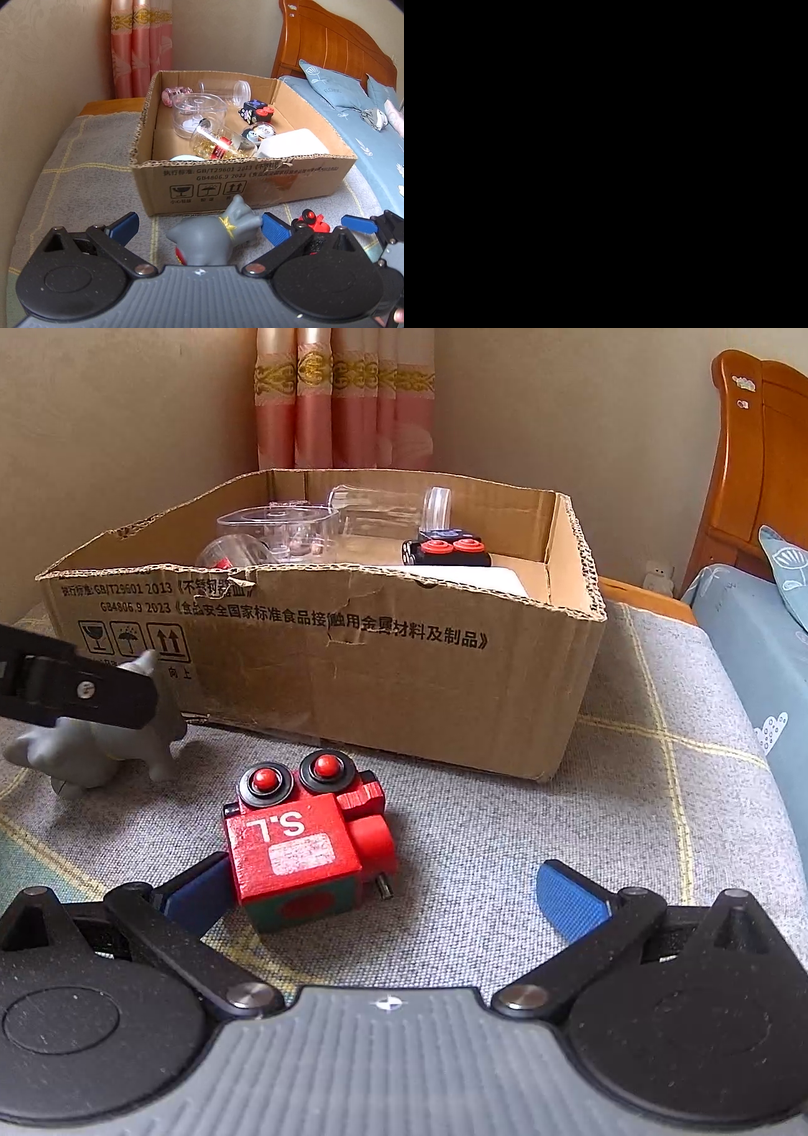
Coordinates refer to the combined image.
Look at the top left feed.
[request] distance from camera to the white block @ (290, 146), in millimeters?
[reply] 205mm.
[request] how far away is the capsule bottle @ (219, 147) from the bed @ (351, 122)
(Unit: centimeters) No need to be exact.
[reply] 92cm.
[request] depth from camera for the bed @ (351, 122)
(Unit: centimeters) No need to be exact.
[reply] 70cm.
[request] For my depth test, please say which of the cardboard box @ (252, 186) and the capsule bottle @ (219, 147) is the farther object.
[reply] The capsule bottle.
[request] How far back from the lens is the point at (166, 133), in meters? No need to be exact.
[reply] 0.26m.
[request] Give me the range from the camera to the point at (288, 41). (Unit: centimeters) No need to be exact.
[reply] 87cm.
